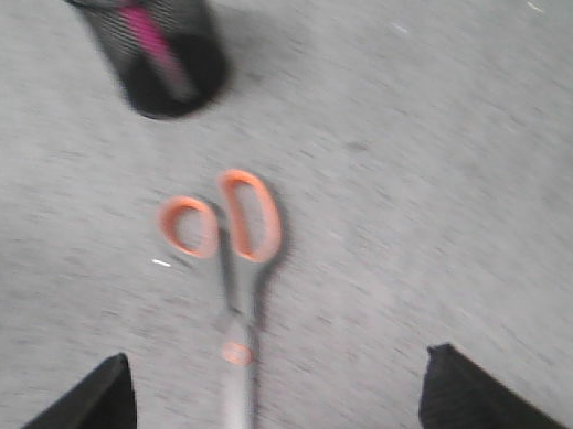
the scissors at (236, 278)/the pen at (151, 36) closer to jaws: The scissors.
the bin at (202, 57) above/below tool axis (wrist cam): Up: 60 millimetres.
range to the bin at (202, 57): 364 millimetres.
the bin at (202, 57) left or right of hand: Left.
